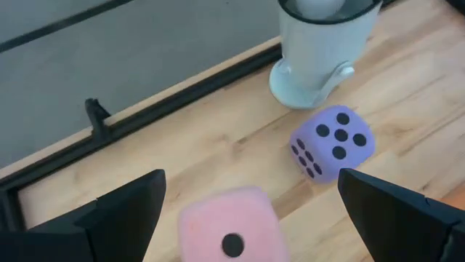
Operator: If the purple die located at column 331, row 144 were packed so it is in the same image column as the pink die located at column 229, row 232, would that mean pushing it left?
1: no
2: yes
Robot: 2
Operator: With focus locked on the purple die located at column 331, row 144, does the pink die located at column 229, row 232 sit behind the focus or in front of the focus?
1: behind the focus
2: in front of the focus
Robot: 2
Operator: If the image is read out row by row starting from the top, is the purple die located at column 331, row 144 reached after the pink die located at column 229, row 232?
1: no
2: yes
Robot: 1
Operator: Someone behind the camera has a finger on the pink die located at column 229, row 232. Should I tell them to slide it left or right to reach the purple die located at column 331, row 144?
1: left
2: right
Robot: 2
